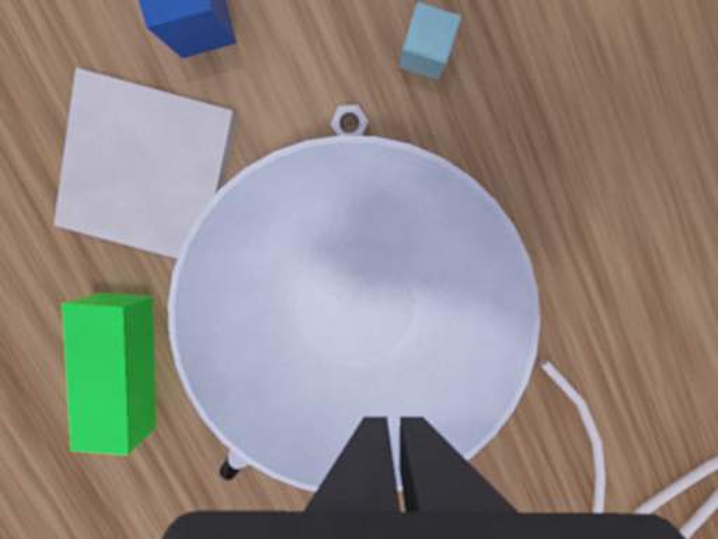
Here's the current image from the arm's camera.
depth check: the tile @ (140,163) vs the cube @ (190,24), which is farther the tile
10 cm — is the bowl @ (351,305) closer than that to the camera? no
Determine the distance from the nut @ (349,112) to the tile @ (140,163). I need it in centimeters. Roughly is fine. 13 cm
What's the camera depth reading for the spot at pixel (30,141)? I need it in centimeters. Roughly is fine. 23 cm
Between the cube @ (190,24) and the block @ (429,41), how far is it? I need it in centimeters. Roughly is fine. 13 cm
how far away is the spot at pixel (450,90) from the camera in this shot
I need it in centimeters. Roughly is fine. 21 cm
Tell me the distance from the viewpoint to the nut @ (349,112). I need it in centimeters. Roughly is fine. 21 cm
